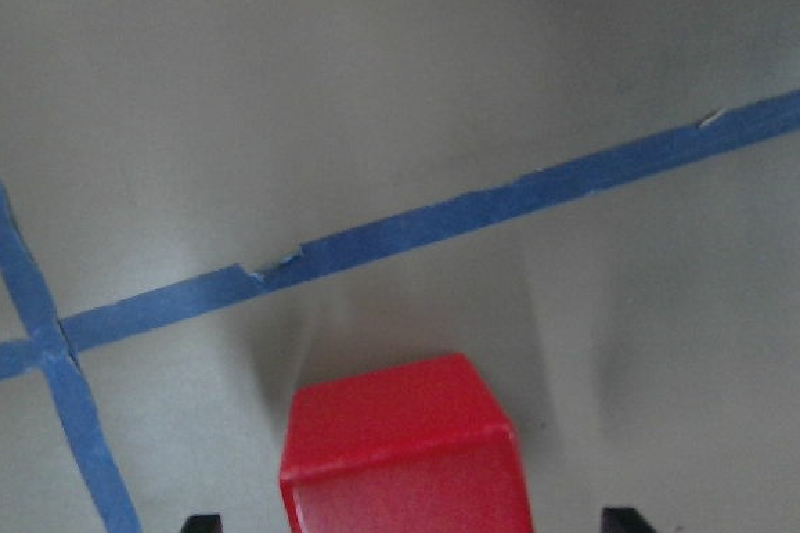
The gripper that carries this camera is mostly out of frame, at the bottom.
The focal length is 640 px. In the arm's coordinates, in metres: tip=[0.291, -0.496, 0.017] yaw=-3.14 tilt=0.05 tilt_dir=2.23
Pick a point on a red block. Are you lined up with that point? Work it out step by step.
Red block: pixel (404, 489)
Going straight down, the gripper lands at: (407, 526)
Gap right in the picture ≈ -0.003 m
Gap up in the picture ≈ 0.024 m
Picture right, in the arm's axes = (cos(yaw), sin(yaw)) = (cos(-3.14), sin(-3.14)) = (-1.000, -0.002)
Picture up, in the arm's axes = (-sin(yaw), cos(yaw)) = (0.002, -1.000)
Move = gap right × picture right + gap up × picture up = -0.003 × (-1.000, -0.002) + 0.024 × (0.002, -1.000) = (0.003, -0.024) m
New position = tip + move = (0.291, -0.496) + (0.003, -0.024) = (0.294, -0.520) m
Distance to move = √(0.003² + (-0.024)²) = 0.024 m
Lined up (within 0.02 m)? 0.024 ≥ 0.02, so no
